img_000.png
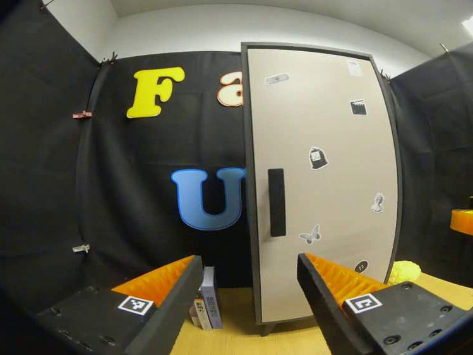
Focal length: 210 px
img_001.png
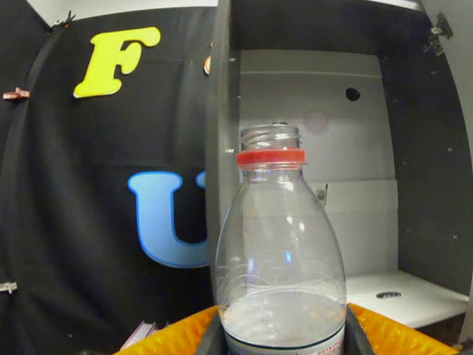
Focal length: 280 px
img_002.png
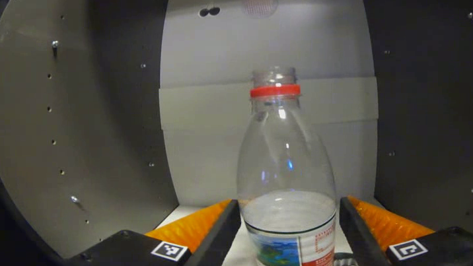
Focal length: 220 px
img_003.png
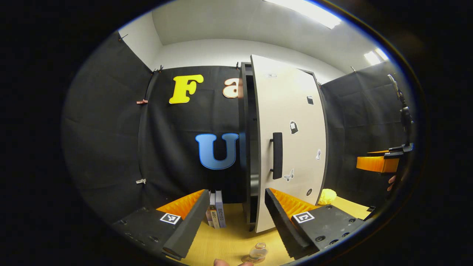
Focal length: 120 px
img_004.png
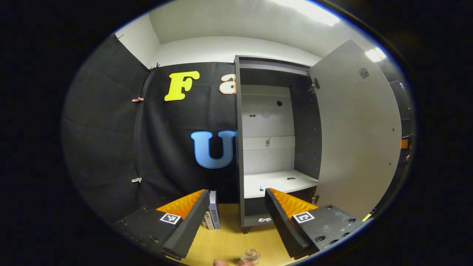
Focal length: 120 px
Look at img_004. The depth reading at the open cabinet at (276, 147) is 27.3 in.
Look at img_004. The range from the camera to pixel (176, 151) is 31.3 in.
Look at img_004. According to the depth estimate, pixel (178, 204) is 3.7 in from the camera.
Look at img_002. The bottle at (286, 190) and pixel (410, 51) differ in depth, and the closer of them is the bottle at (286, 190).
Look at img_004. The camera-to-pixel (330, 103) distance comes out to 13.7 in.
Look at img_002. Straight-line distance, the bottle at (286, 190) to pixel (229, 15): 12.4 in.
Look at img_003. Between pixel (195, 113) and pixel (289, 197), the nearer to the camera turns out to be pixel (289, 197).
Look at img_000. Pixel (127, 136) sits 33.7 in from the camera.
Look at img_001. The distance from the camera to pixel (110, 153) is 30.5 in.
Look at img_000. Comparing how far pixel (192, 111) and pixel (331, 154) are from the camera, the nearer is pixel (331, 154).
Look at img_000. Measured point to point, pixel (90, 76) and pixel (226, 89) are 30.9 in apart.
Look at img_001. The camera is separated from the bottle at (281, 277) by 3.8 in.
